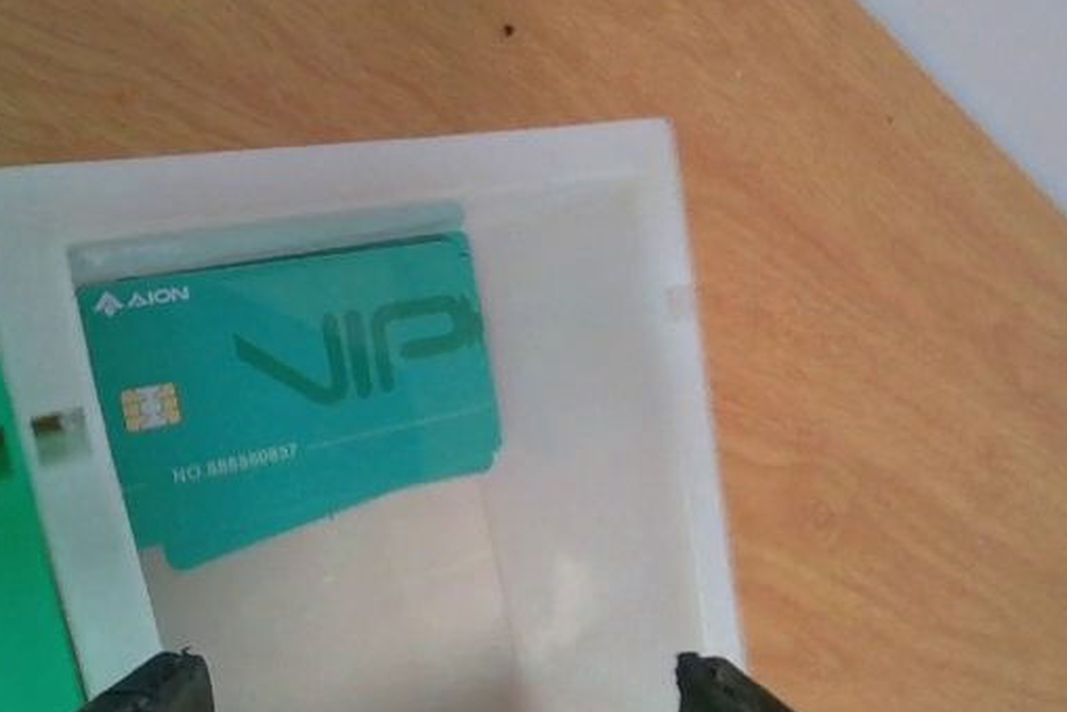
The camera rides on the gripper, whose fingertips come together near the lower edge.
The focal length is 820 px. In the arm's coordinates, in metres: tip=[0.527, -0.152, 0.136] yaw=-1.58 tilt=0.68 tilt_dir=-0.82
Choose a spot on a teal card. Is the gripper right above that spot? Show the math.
Teal card: at (280, 393)
Spot straight below the gripper: (220, 564)
Error right in the picture ≈ 0.013 m
Error up in the picture ≈ 0.037 m
Picture right, in the arm's axes = (cos(yaw), sin(yaw)) = (cos(-1.58), sin(-1.58)) = (-0.009, -1.000)
Picture up, in the arm's axes = (-sin(yaw), cos(yaw)) = (1.000, -0.009)
Move = error right * picture right + error up * picture up = 0.013 * (-0.009, -1.000) + 0.037 * (1.000, -0.009) = (0.037, -0.013) m
Target = tip + move = (0.527, -0.152) + (0.037, -0.013) = (0.564, -0.165) m
Distance to move = sqrt(0.037^2 + (-0.013)^2) = 0.039 m
Lined up (within 0.02 m)? 0.039 >= 0.02, so no
